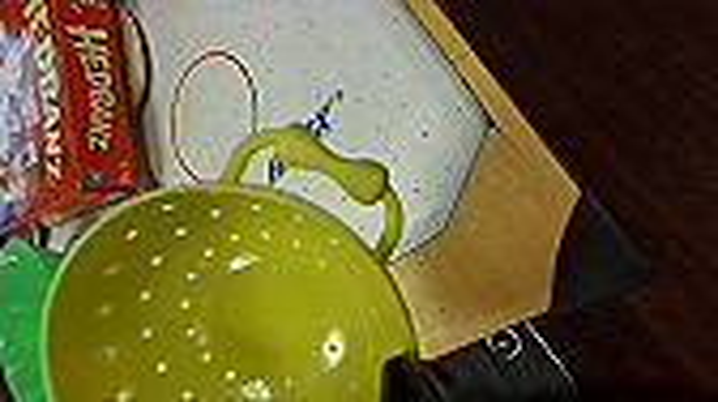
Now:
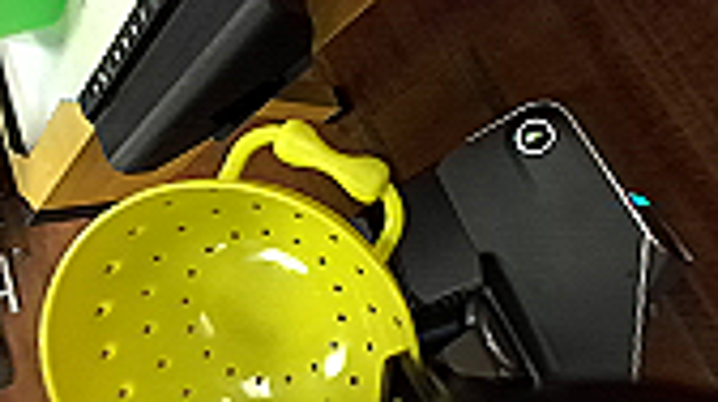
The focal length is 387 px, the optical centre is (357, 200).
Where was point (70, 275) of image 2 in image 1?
moved
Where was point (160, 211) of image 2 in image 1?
moved
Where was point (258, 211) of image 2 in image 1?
moved
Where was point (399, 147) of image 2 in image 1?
hidden
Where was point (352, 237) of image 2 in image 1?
moved
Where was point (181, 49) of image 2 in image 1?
out of view
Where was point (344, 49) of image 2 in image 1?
hidden
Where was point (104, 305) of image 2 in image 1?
moved
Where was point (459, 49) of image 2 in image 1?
hidden
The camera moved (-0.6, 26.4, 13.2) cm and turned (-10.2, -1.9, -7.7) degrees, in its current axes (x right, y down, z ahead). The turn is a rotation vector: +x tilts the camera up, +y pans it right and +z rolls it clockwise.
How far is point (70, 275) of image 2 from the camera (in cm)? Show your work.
Same point in image 1: it moved, so can't triangulate
Depth ≈ 15.6 cm
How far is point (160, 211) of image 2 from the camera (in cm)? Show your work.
Same point in image 1: it moved, so can't triangulate
Depth ≈ 15.5 cm
